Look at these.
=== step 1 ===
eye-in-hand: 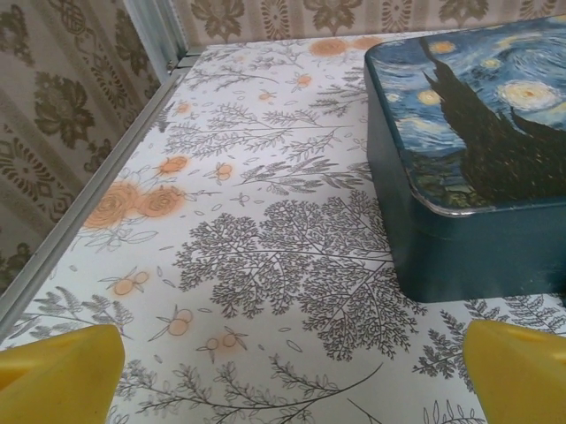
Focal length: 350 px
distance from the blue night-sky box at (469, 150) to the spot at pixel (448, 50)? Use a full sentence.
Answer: Between the blue night-sky box at (469, 150) and the spot at pixel (448, 50), the distance is 3.1 inches.
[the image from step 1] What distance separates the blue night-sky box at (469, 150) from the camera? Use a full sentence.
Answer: The distance between the lens and the blue night-sky box at (469, 150) is 5.2 inches.
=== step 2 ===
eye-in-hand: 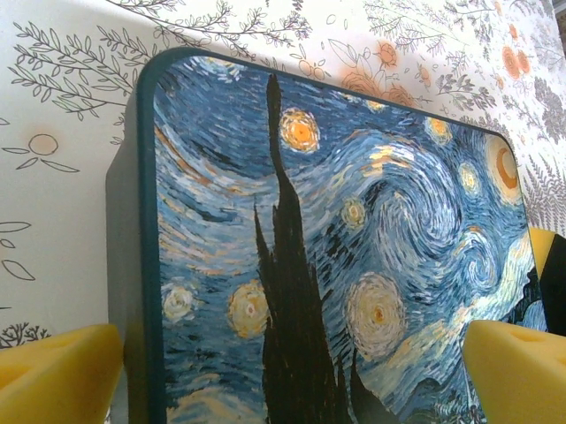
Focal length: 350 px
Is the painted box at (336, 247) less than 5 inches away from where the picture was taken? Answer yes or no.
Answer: yes
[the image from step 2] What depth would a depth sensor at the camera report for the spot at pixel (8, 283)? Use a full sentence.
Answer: The estimated depth of the spot at pixel (8, 283) from the camera is 4.3 inches.
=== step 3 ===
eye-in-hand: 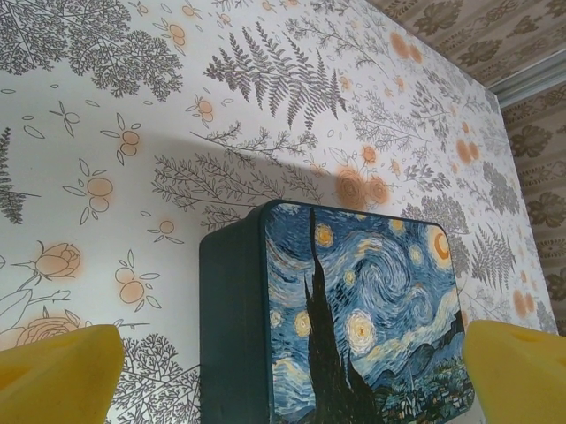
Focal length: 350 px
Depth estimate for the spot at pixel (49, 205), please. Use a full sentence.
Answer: From the viewpoint of this photo, the spot at pixel (49, 205) is 6.9 inches away.
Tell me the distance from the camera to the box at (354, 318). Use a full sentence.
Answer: Measured from the camera, the box at (354, 318) is 7.2 inches away.
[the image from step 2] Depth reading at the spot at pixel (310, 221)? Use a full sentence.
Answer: Relative to the camera, the spot at pixel (310, 221) sits at a depth of 3.5 inches.
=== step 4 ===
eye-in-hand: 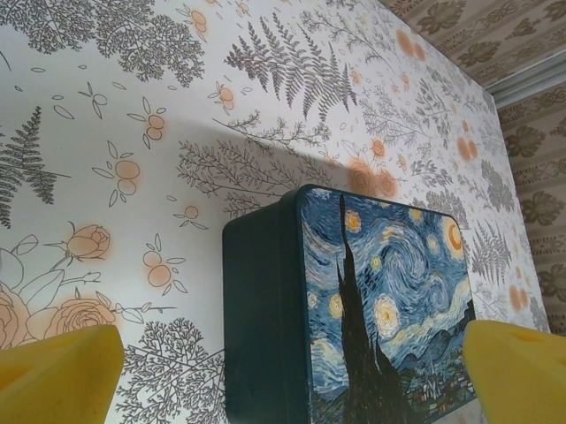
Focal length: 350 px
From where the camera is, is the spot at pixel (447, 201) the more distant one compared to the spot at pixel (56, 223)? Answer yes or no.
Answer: yes
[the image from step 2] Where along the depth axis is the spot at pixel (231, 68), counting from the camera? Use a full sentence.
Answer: The spot at pixel (231, 68) has a depth from the camera of 3.2 inches.
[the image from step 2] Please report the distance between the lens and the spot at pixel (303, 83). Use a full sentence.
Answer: The distance from the camera to the spot at pixel (303, 83) is 3.8 inches.
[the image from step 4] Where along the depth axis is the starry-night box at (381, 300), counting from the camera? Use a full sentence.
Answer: The estimated depth of the starry-night box at (381, 300) from the camera is 7.3 inches.
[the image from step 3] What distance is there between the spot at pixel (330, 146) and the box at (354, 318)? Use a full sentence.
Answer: As the crow flies, the spot at pixel (330, 146) to the box at (354, 318) is 7.2 inches.
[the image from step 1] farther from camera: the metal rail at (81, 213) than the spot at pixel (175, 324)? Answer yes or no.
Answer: yes
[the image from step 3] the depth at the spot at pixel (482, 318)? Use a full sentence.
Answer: From where the picture was taken, the spot at pixel (482, 318) is about 16.6 inches away.
